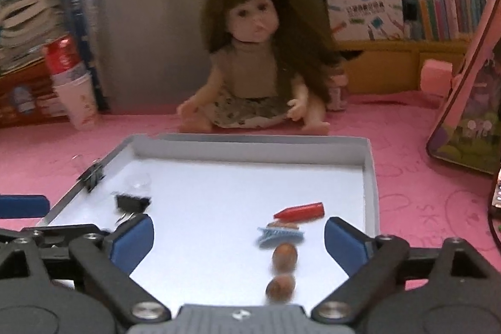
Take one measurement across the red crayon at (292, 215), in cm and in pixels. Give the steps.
Actual size ≈ 4.6 cm
Edge pixels: (274, 219), (324, 209)
Size in pixels = √((324 − 274)² + (219 − 209)²) = 51 px
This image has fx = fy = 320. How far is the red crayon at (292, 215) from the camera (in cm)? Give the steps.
Distance from the camera = focal length × actual size / size in pixels = 320 × 4.6 / 51 = 28.9 cm
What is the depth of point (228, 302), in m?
0.217
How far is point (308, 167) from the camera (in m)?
0.344
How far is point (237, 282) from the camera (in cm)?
23.2
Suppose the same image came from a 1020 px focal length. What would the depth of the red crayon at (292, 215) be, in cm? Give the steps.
Distance from the camera = focal length × actual size / size in pixels = 1020 × 4.6 / 51 = 92.0 cm
